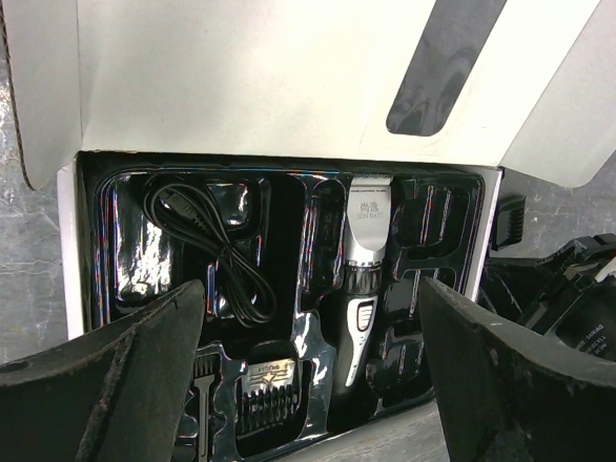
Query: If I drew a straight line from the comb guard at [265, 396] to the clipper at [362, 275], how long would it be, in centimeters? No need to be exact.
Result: It comes to 10 cm.
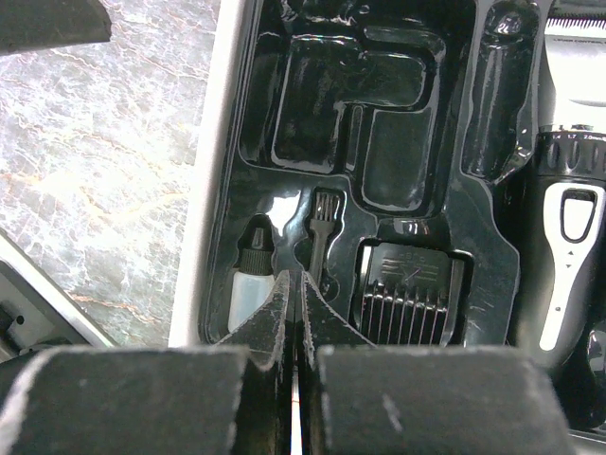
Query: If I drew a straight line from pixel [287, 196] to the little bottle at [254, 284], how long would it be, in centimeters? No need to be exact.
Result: It comes to 5 cm.
